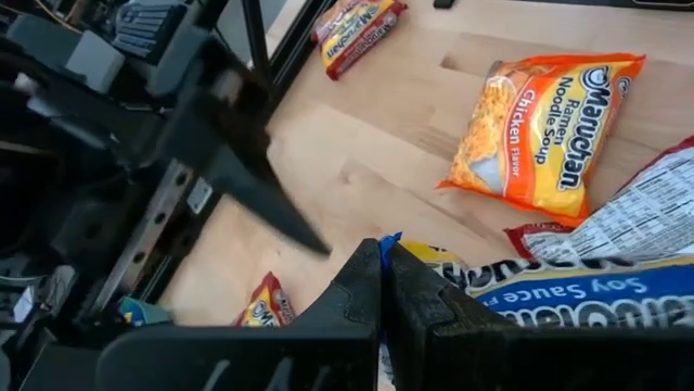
To grab the orange-silver packet at (545,110) from the side while staying clear of the red Maruchan packet at (358,21), approach from its left or right side, camera's view? Answer in JSON. Answer: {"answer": "right"}
If the camera wanted to lean toward the orange-silver packet at (545,110), which way would it lean, left or right? Answer in JSON. Answer: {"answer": "right"}
If you set aside whichever of the orange-silver packet at (545,110) and the red Maruchan packet at (358,21) is farther from the camera, is the red Maruchan packet at (358,21) what remains? Answer in JSON. Answer: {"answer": "no"}
Adding atmospheric haze in post, where far objects fade toward gray, which of the red Maruchan packet at (358,21) or the orange-silver packet at (545,110) would keep more of its original color? Answer in JSON. Answer: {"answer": "the orange-silver packet"}
